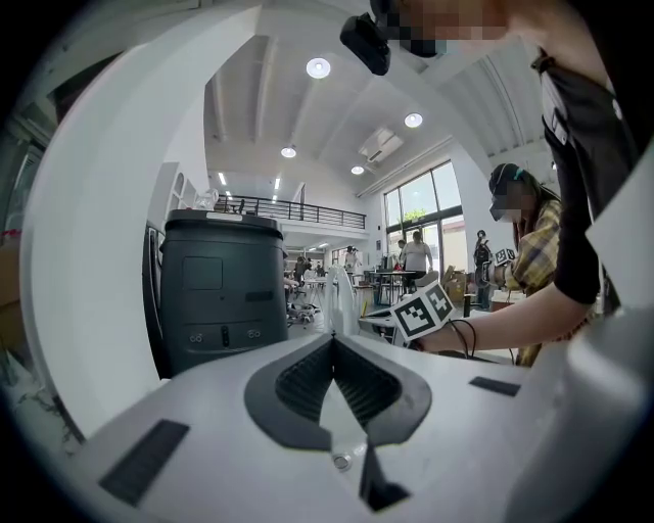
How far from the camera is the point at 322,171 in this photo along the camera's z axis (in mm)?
5807

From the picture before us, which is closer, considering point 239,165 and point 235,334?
point 235,334

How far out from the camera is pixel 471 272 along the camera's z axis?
3.301 meters

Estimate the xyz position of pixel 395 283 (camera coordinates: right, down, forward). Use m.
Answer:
(1.521, 0.547, 3.430)

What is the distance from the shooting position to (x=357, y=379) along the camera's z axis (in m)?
0.076

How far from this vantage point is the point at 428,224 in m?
4.595

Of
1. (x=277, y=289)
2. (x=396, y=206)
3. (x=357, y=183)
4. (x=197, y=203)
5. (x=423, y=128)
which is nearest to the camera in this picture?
(x=197, y=203)

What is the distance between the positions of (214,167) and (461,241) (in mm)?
8502

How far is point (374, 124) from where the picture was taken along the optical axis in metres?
3.735

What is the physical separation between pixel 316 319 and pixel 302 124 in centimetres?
553.6

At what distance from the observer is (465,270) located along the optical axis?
143.25 inches

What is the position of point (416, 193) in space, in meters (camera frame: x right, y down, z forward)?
(3.108, -2.423, 4.946)

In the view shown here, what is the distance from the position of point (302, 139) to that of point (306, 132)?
0.324 metres

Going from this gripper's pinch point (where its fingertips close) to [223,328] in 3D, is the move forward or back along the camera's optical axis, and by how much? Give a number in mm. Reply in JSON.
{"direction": "forward", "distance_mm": 390}

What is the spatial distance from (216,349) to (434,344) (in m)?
0.706

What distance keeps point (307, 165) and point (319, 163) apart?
1.736ft

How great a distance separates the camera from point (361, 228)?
677.2cm

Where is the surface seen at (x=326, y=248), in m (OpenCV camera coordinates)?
(-0.188, -0.503, 6.766)

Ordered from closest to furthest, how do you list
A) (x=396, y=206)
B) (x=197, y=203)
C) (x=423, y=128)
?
1. (x=197, y=203)
2. (x=423, y=128)
3. (x=396, y=206)

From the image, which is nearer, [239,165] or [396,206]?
[239,165]

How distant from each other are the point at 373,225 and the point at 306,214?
9.393ft

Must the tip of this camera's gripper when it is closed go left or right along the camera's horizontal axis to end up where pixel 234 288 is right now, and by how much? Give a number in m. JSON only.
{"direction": "left", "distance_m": 0.382}

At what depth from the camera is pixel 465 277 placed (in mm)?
3357

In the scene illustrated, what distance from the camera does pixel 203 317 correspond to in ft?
1.531

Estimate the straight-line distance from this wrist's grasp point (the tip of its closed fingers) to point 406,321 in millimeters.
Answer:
178

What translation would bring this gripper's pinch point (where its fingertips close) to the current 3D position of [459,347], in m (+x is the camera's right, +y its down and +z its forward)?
(0.197, 0.087, 0.074)

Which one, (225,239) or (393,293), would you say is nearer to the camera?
(225,239)
